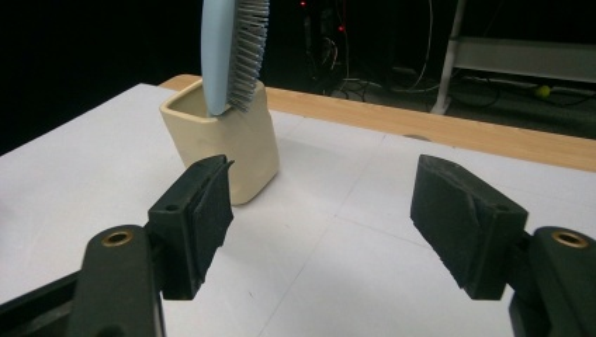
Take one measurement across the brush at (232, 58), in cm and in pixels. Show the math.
Real size ≈ 4.3 cm
Endpoints: (201, 58), (262, 58)
Apparent size = 262 - 201 = 61 px
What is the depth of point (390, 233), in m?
0.27
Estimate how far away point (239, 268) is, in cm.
26.3
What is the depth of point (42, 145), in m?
0.48
